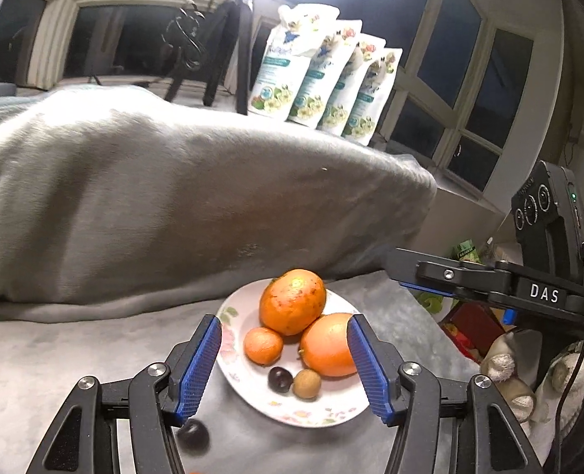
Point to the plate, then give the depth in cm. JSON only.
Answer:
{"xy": [248, 386], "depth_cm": 18.2}

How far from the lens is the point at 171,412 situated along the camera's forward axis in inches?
2.22

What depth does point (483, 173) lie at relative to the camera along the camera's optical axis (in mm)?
1411

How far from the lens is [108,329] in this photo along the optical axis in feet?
0.63

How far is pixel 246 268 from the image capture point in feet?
0.96

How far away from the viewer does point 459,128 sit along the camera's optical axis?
1497 mm

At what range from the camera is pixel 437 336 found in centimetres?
33.5

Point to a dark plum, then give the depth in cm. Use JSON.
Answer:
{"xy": [193, 436], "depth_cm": 13.5}

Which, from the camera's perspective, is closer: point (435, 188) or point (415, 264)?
point (415, 264)

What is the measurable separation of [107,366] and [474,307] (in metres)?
0.84

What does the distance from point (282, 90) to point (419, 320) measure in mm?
422

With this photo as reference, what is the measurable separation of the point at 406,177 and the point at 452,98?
168.3 cm

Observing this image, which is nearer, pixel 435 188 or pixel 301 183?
pixel 301 183

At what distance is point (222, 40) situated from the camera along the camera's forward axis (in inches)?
8.51

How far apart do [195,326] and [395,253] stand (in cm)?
20.5

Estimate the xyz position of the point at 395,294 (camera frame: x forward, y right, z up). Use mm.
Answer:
(395, 174, -93)

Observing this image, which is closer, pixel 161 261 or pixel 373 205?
pixel 161 261

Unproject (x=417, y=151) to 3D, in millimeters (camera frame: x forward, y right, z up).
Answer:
(1535, 860, 598)

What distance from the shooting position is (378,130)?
1289 mm
